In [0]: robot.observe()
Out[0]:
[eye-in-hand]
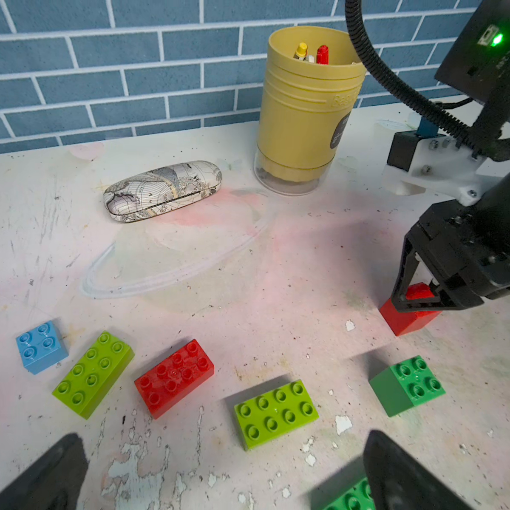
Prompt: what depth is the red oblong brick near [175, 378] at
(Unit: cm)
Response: About 25.0 centimeters from the camera.

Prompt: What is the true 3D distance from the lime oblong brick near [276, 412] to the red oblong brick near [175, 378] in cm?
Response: About 8.9 centimeters.

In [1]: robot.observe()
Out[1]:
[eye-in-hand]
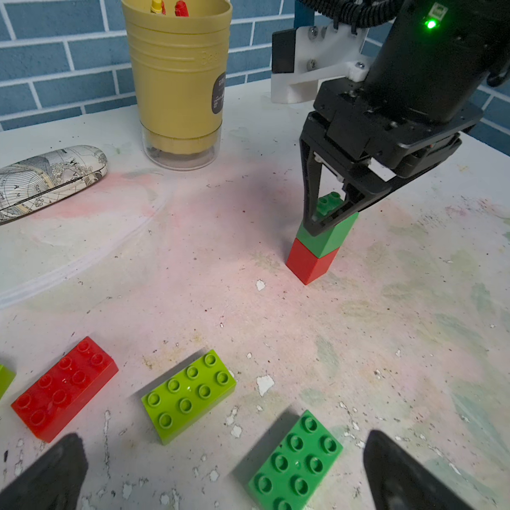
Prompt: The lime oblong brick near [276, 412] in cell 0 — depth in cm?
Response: About 23.5 centimeters from the camera.

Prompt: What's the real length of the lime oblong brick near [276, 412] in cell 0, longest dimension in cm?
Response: It measures roughly 6.5 centimeters.

